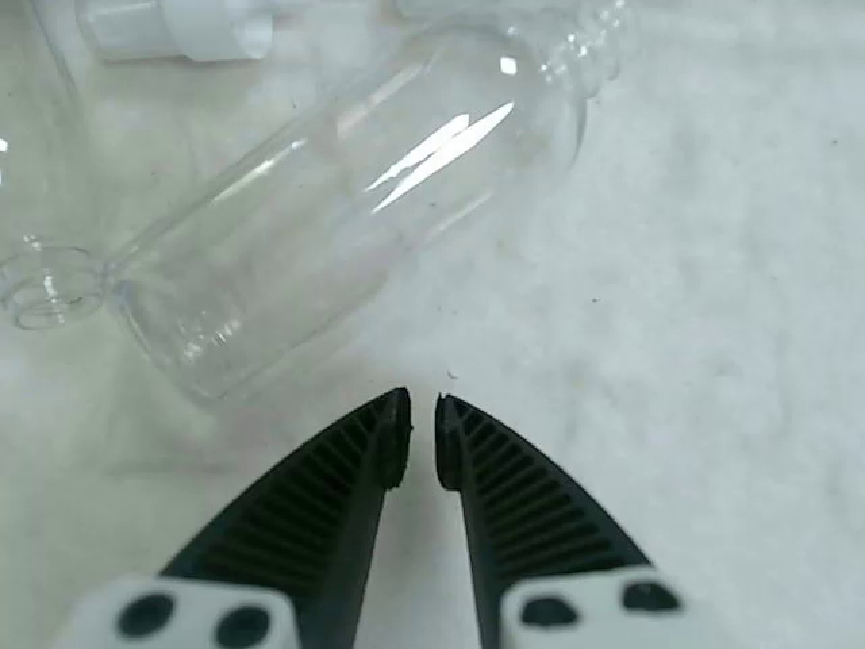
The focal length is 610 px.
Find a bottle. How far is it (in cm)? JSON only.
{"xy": [260, 246], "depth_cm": 18.2}
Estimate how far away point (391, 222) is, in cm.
18.7
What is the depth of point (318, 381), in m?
0.189
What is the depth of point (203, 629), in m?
0.070
